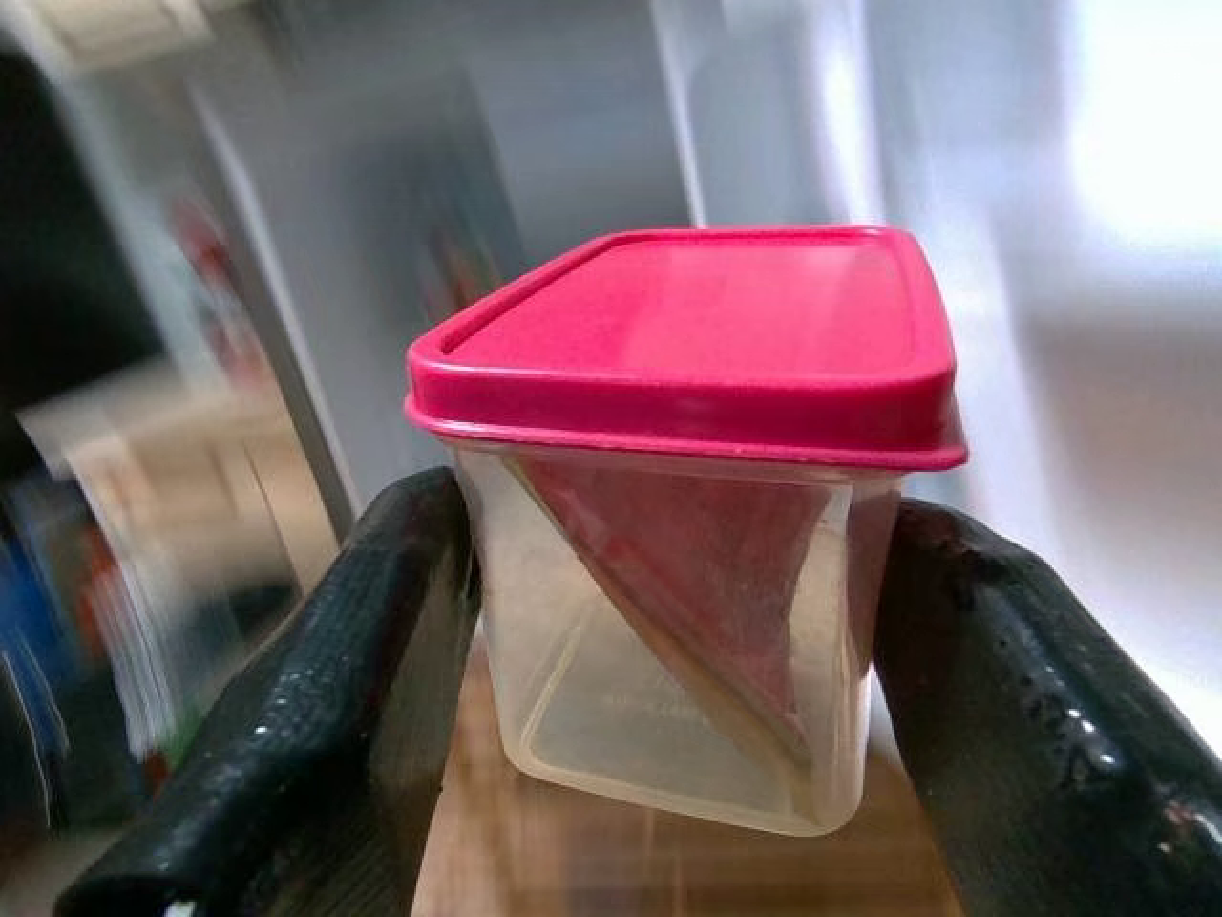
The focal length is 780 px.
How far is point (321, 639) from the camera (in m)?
0.064
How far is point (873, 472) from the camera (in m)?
0.071
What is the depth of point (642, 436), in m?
0.076
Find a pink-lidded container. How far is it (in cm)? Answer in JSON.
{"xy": [684, 419], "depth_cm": 7.4}
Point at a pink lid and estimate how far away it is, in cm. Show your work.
Location: (774, 344)
Endpoints: (411, 348), (951, 348)
Apparent size = 951 - 411 = 540 px
Real size ≈ 5.6 cm
Depth = focal length · real size / apparent size = 780 · 5.6 / 540 = 8.1 cm
